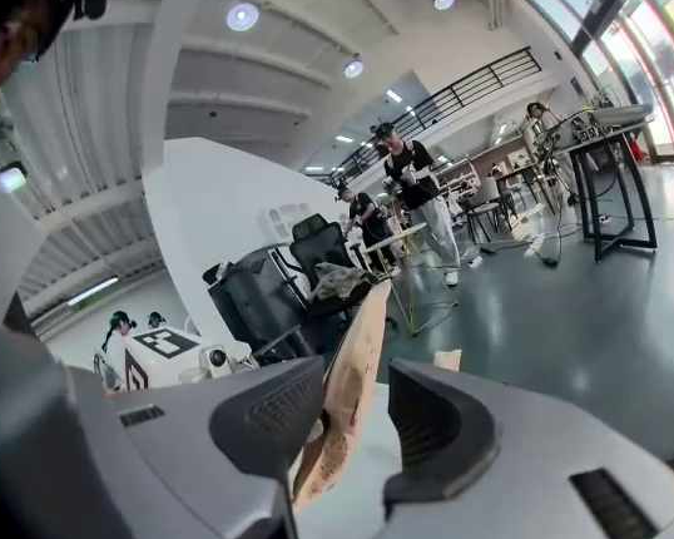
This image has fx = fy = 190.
Between the spot at (399, 120) and the spot at (293, 124), the greater distance from the camera belongs to the spot at (293, 124).
As the crow flies, the spot at (342, 303) to the spot at (293, 124) is 7.76 m.
In this image, the depth of the spot at (247, 179) is roughly 3.03 m.
The vector from the spot at (247, 179) to the spot at (399, 120) has a length of 4.97 m.
